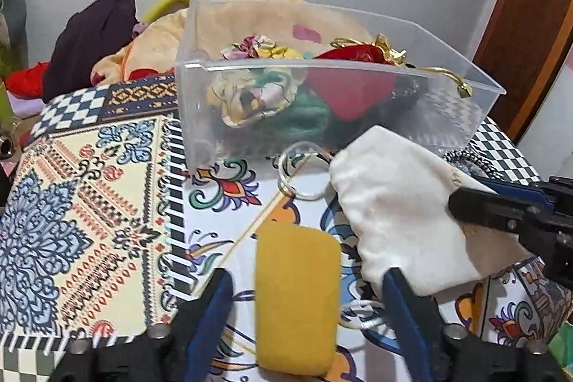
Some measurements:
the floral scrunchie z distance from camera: 20 centimetres
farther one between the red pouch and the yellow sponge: The red pouch
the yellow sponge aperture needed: 3 centimetres
